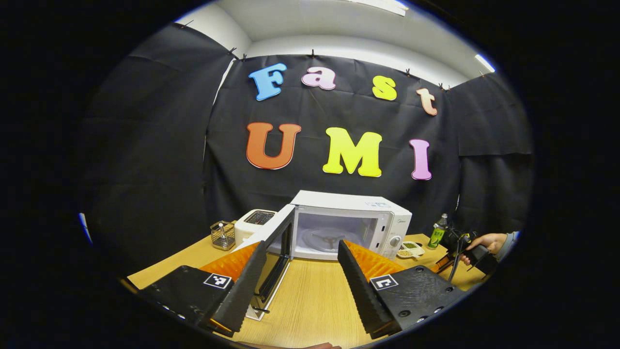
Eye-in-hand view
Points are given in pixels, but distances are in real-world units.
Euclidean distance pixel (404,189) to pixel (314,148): 23 inches
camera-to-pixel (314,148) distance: 32 inches
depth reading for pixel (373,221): 17 inches
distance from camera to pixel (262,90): 31 inches
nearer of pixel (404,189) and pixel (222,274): Pixel (222,274)
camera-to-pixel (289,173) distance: 31 inches
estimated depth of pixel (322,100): 31 inches
